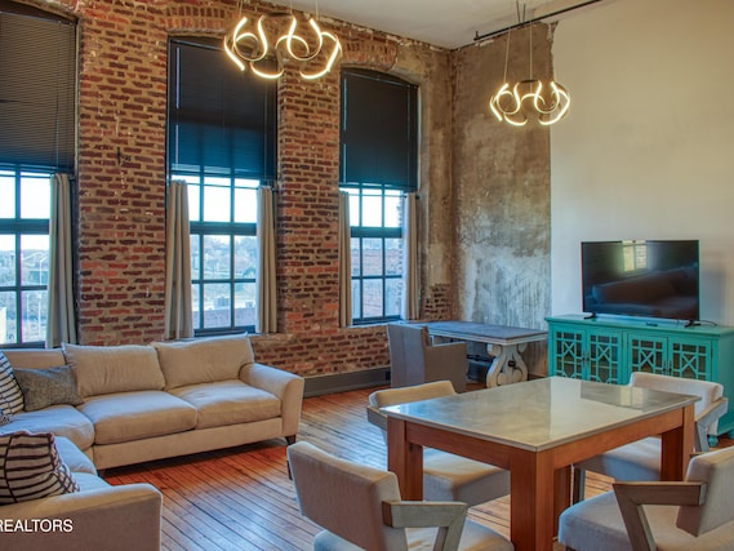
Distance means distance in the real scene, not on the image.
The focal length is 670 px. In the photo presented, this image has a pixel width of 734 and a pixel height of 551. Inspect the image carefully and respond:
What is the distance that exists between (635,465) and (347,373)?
4597mm

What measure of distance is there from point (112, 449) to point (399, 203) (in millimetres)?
4849

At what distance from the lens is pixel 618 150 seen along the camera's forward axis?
22.2 ft

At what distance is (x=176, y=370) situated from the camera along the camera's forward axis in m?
5.59

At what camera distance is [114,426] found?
4.60 metres

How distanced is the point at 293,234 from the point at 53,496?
474 centimetres

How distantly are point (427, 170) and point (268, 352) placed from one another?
312cm

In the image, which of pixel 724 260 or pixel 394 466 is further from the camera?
pixel 724 260

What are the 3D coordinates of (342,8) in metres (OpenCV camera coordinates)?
(-0.26, -2.86, 7.18)

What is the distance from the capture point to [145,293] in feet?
20.5

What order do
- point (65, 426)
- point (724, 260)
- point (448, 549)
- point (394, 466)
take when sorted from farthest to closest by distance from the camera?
point (724, 260), point (65, 426), point (394, 466), point (448, 549)

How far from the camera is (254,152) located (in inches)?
281

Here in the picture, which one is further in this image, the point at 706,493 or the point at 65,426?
the point at 65,426

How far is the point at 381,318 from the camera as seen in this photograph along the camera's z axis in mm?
8289

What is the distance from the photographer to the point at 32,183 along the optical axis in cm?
594

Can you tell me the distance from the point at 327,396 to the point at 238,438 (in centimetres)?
224

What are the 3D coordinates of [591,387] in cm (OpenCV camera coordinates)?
(119, 59, 354)

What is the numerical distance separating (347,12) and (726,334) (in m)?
4.96

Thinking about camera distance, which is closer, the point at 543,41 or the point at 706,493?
the point at 706,493

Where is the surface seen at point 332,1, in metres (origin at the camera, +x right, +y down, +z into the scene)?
(-0.36, -2.86, 7.00)

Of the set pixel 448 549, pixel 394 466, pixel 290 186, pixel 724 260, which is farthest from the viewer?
pixel 290 186

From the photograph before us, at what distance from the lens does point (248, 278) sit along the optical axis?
7164 millimetres

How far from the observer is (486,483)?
3078 millimetres
